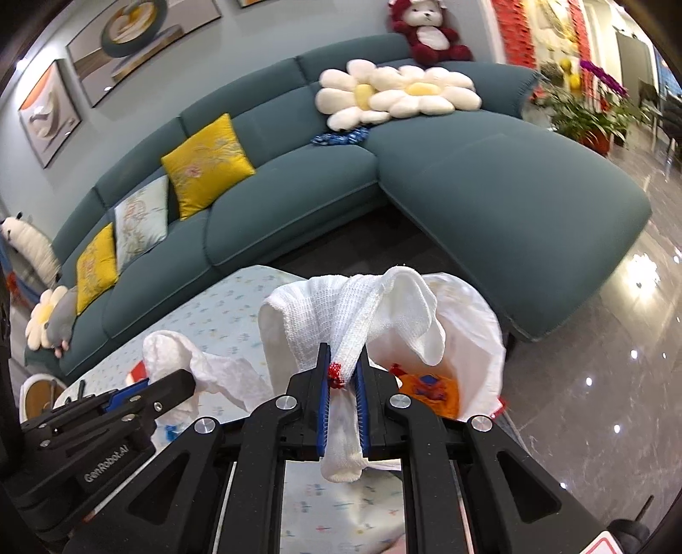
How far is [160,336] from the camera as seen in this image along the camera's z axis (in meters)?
0.136

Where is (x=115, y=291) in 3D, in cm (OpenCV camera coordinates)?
(-110.5, 2.2, 93.3)

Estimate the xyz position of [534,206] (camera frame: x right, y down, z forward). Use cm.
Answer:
(41.1, -17.3, 44.1)

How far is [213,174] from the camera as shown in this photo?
1.018 m

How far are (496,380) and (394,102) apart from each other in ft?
4.016

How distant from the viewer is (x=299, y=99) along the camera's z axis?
1126 mm

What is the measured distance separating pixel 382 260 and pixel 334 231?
1.064ft

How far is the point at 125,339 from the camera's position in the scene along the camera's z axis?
35.04 inches

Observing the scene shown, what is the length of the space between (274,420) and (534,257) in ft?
1.660

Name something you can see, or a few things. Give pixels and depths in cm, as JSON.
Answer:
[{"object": "white knit cloth", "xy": [341, 315], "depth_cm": 12.8}]

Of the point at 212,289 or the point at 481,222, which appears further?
the point at 212,289

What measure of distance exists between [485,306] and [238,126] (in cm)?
137.0

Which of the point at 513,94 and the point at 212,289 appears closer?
the point at 212,289

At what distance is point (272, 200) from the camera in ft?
2.856

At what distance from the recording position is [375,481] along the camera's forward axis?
290 mm

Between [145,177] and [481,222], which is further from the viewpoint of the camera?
[145,177]

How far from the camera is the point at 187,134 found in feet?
3.583

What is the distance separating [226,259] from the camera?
0.876m
